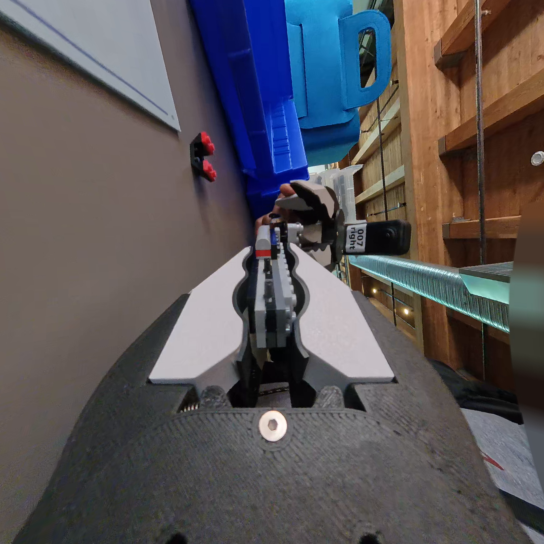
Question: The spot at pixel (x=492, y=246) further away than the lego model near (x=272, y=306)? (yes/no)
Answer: Yes.

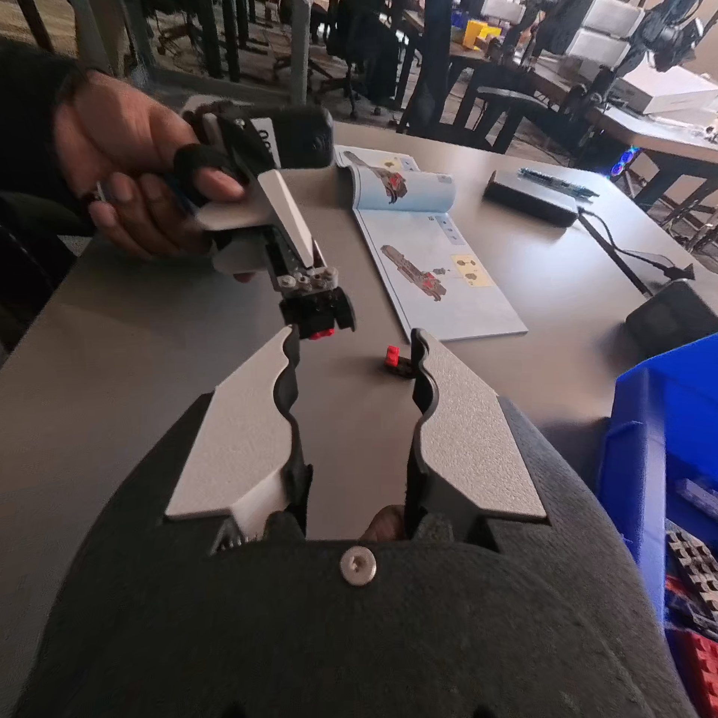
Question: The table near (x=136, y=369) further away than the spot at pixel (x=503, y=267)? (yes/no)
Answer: No.

